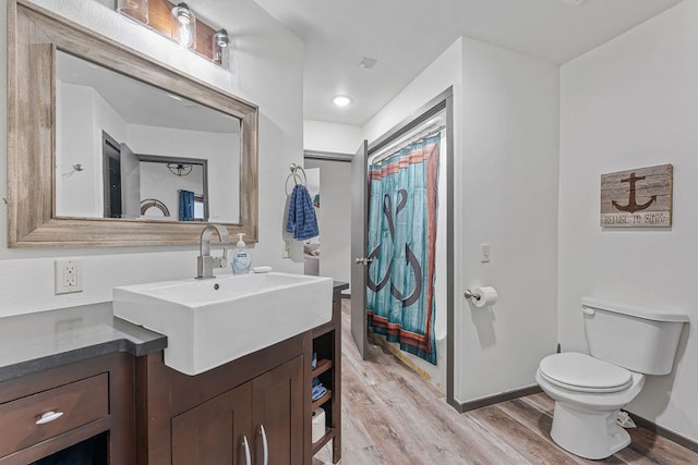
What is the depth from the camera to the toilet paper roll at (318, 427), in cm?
150.8
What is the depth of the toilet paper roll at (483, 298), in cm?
197.4
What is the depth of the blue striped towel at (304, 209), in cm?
182.3
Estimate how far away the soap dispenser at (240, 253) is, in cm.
143.5
